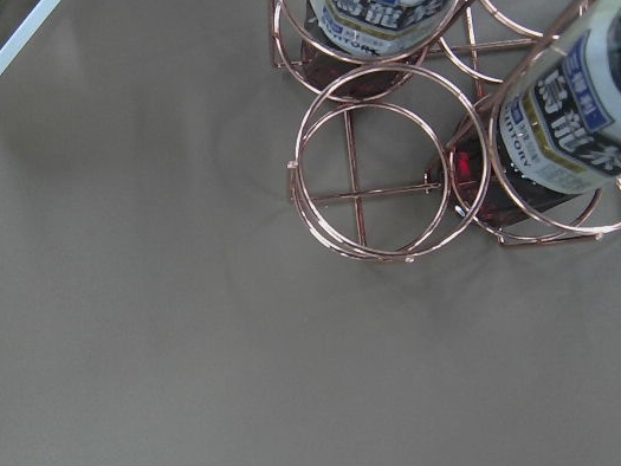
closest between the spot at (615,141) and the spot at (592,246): The spot at (615,141)
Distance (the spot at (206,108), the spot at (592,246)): 26.8 centimetres
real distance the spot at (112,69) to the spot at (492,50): 25.4 centimetres
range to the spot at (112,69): 36.2 centimetres
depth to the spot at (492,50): 37.4 centimetres
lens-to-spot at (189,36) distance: 36.7 centimetres
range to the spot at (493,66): 37.3 centimetres
